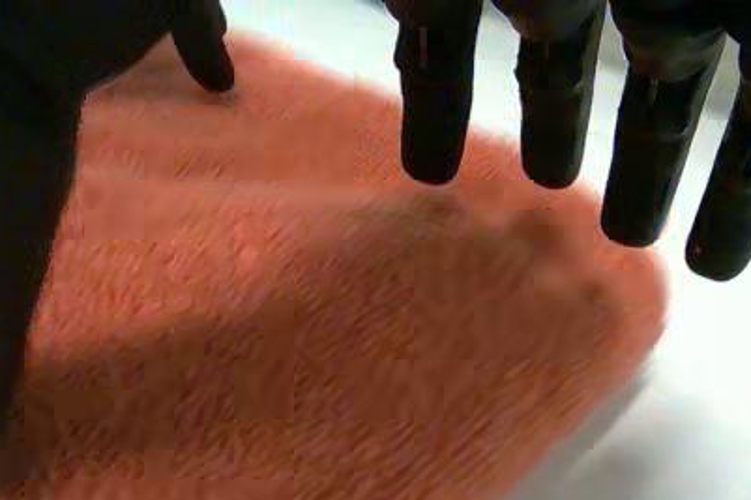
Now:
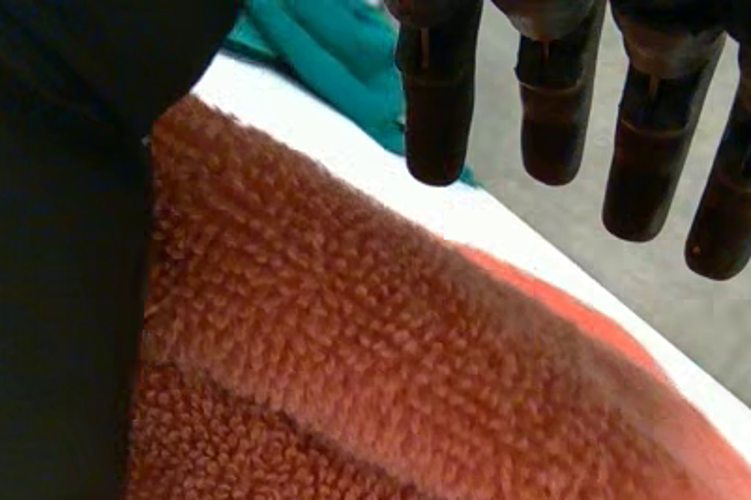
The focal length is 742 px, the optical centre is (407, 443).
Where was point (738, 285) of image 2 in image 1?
out of view
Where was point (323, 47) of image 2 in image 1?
out of view
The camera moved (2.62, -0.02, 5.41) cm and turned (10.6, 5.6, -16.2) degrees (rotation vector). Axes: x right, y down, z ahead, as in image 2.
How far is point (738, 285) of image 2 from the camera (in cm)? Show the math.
In image 1: out of view, so can't triangulate
Depth by eye ≈ 58.1 cm
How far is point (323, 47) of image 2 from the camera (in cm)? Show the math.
In image 1: out of view, so can't triangulate
Depth by eye ≈ 57.9 cm
